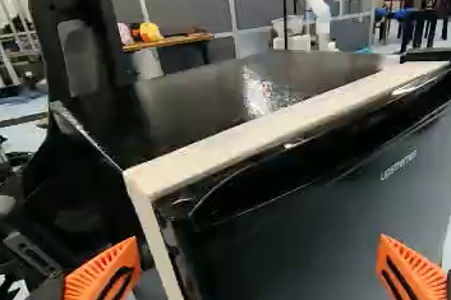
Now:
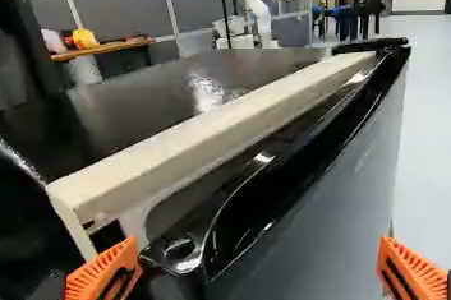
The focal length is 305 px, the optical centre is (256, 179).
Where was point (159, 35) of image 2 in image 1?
[218, 31]
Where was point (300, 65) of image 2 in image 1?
[366, 72]
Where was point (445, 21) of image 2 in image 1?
out of view
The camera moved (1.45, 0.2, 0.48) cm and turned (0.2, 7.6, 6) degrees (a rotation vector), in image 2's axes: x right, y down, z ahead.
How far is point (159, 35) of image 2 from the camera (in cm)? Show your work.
In image 1: (218, 31)
Lens distortion: small
With the camera's turn undone = (218, 31) rotated by (-0.2, -7.6, -6) degrees = (160, 35)
Shift in x = 160 - 159 = 1 px, too small to triangulate
Depth ≈ 296.2 cm
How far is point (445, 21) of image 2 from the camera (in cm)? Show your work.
In image 1: out of view, so can't triangulate
Depth ≈ 562.8 cm
